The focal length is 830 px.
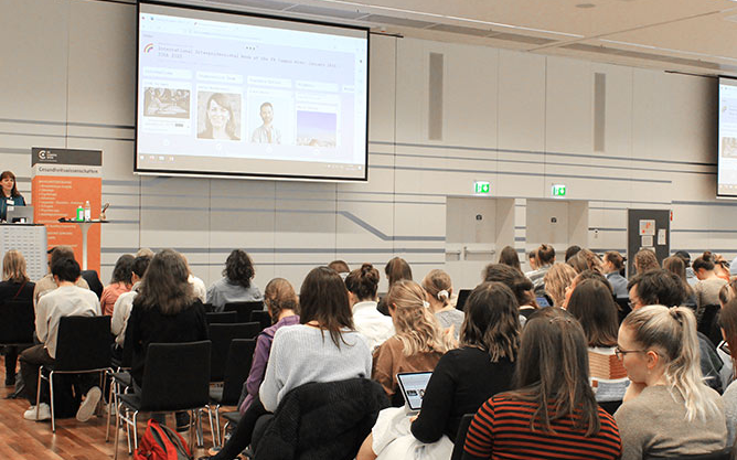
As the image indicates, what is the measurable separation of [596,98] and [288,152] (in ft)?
21.3

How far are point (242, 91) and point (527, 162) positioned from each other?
223 inches

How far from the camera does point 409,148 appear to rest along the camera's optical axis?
45.6ft

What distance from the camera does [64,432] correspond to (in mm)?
6399

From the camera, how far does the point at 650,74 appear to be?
1614 cm

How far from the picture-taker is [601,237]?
15.7m

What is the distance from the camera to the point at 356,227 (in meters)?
13.5

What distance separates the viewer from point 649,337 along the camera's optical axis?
2871 mm

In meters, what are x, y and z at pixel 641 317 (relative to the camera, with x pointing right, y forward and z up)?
(0.97, 2.93, -0.31)

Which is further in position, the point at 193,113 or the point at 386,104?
the point at 386,104

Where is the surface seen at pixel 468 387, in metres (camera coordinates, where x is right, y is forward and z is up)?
(0.38, 3.12, -0.59)

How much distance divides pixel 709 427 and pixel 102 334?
4.85 metres

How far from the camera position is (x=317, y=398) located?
142 inches

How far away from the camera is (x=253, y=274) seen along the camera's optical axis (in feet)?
25.4

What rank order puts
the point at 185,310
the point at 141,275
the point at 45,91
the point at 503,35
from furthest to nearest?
the point at 503,35 → the point at 45,91 → the point at 141,275 → the point at 185,310

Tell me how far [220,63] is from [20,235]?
3.99m

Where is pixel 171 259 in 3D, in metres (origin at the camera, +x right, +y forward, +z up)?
(-1.29, 5.47, -0.20)

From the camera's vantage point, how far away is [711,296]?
7.06m

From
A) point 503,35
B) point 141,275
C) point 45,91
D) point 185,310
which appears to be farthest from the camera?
point 503,35

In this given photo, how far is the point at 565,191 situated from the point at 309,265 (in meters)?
5.26

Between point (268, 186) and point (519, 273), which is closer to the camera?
point (519, 273)

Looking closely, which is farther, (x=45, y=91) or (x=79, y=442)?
(x=45, y=91)

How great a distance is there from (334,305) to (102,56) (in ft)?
29.1
